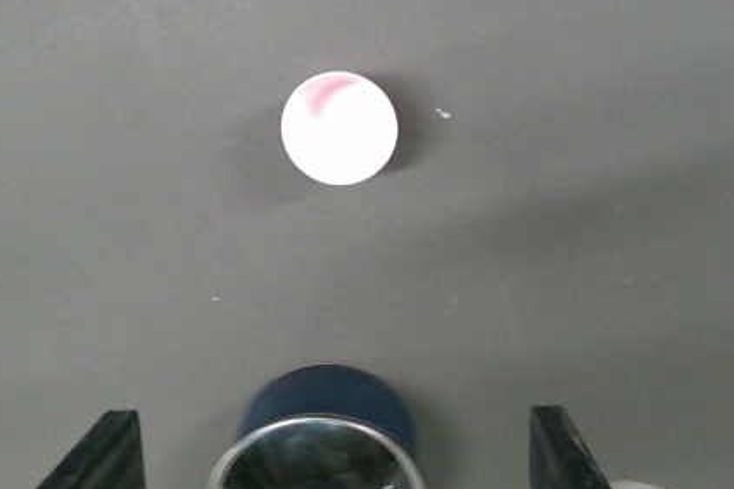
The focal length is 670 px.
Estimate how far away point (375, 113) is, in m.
0.443
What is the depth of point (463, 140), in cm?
52.7
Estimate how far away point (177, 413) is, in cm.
59.4
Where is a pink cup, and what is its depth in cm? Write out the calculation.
Location: (337, 128)
Edge pixels: (297, 87), (380, 170)
Span in pixels = √((380 − 297)² + (170 − 87)²) = 117 px
True span ≈ 7.8 cm
Distance from the camera = focal length × true span ÷ span in pixels = 670 × 7.8 ÷ 117 = 44.7 cm
